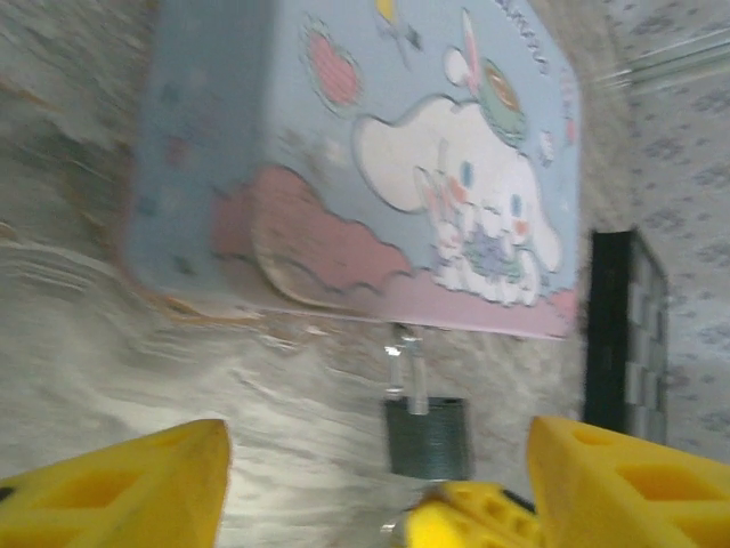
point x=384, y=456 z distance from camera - 0.215 metres.
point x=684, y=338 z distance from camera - 0.634 metres.
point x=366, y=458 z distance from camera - 0.206 metres.
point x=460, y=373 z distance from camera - 0.269 metres.
